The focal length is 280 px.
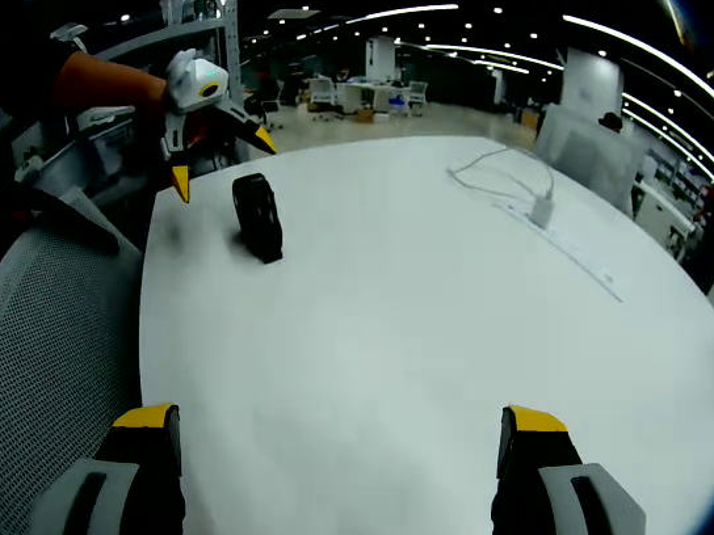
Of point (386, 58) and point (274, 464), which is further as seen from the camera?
point (386, 58)

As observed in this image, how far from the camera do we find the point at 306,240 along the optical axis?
0.350 m

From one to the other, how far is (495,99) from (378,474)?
6.285 metres

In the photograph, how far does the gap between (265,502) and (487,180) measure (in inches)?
26.27

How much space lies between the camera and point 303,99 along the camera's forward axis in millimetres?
4080

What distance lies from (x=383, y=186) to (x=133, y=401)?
49.1 centimetres

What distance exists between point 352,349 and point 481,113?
6.035 m

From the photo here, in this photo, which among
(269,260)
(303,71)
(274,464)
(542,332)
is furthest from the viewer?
(303,71)

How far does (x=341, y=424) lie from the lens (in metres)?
0.180

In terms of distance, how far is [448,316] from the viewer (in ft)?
0.862

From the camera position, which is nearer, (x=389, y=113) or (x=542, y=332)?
(x=542, y=332)

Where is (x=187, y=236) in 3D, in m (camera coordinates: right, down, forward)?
(-0.249, -0.047, 0.354)

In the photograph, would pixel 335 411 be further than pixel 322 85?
No

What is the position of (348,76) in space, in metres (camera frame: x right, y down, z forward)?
(-0.103, -3.535, 4.271)

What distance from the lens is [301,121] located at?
3720 millimetres

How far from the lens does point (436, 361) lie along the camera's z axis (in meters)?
0.223

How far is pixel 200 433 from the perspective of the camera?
0.158m

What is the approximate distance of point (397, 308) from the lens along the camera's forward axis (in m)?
0.268

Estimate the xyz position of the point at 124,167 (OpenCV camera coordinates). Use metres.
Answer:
(-1.000, -0.448, 0.833)

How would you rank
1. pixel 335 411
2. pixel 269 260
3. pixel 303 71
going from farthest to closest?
pixel 303 71
pixel 269 260
pixel 335 411

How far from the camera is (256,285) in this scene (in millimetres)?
286

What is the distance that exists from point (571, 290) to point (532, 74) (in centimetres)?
582.4

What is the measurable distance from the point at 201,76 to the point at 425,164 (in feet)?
1.656
